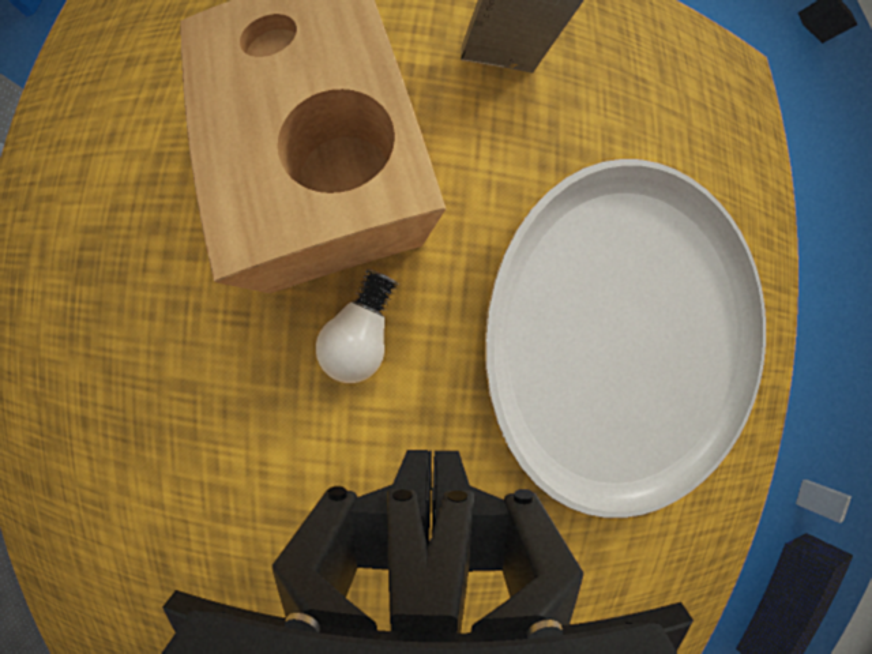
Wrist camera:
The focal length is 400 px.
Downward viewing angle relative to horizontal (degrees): 82
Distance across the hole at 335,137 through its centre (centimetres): 3
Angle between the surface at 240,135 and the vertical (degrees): 90
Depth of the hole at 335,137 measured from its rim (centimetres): 3
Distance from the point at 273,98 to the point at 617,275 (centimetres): 16
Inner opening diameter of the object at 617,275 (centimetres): 16
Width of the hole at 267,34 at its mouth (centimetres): 2
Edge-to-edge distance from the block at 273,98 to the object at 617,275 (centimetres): 3
